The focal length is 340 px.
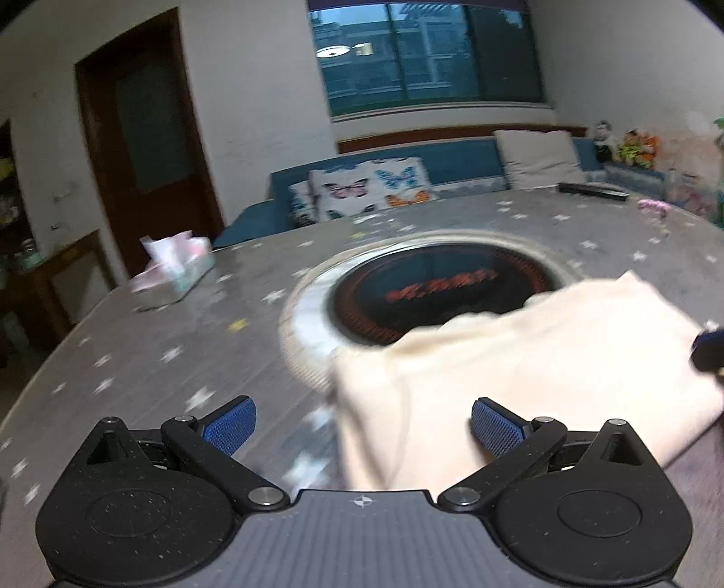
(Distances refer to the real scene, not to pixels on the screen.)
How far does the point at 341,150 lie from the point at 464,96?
1.348 meters

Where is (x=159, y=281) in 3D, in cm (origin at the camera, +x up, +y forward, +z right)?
(4.9, 39.7, -28.0)

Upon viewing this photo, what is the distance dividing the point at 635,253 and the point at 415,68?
2.725 meters

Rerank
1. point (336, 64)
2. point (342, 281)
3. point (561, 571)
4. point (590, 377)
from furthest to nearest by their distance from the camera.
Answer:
point (336, 64) > point (342, 281) > point (590, 377) > point (561, 571)

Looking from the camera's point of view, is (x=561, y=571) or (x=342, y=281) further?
(x=342, y=281)

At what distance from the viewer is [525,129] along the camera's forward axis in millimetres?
2173

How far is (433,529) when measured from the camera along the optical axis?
0.048 meters

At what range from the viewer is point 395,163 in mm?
1619

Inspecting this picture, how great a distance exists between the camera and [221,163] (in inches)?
69.35

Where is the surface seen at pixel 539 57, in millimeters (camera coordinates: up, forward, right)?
(2428, 2101, 1628)

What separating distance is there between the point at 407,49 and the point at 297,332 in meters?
2.882

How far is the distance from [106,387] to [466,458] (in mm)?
338

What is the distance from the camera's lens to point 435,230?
46.5 cm

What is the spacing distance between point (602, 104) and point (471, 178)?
142.9cm

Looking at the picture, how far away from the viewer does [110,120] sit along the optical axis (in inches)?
61.05

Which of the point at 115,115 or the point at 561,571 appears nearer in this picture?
the point at 561,571

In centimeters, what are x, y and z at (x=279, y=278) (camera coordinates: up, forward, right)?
(4.8, 41.0, -10.6)

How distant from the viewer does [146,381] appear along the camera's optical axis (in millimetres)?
264

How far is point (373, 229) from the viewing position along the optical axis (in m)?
0.513

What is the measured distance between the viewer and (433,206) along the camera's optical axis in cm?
58.0

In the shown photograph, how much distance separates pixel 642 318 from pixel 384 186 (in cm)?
150.5

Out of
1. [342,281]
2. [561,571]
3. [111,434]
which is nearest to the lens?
[561,571]

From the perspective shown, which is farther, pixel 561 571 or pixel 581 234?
pixel 581 234
